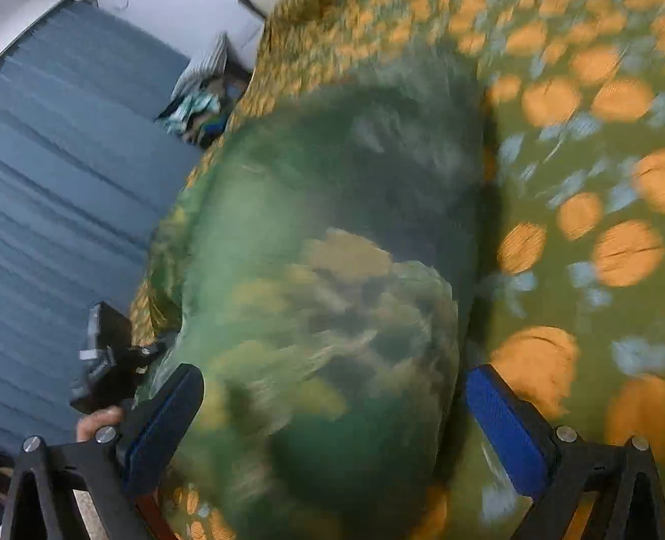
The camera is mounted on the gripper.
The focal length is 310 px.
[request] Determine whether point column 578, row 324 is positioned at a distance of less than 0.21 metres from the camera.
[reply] yes
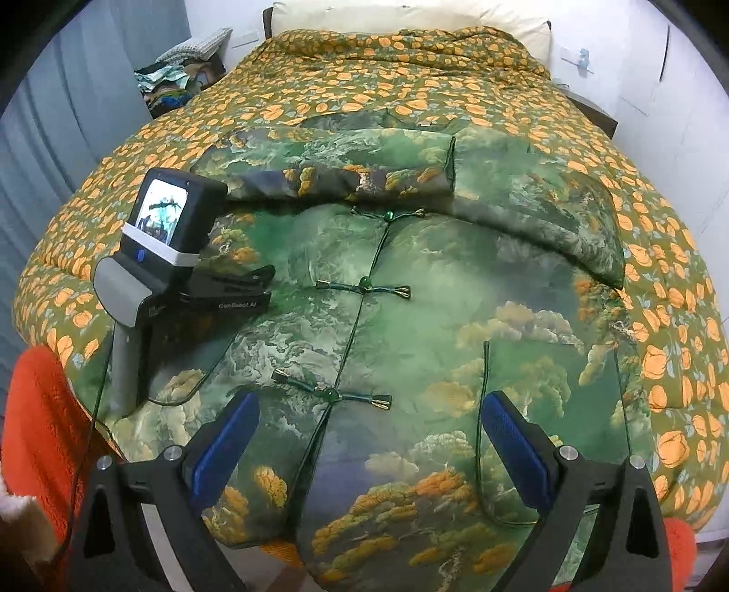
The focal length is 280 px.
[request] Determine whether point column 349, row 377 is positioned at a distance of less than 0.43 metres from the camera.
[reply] yes
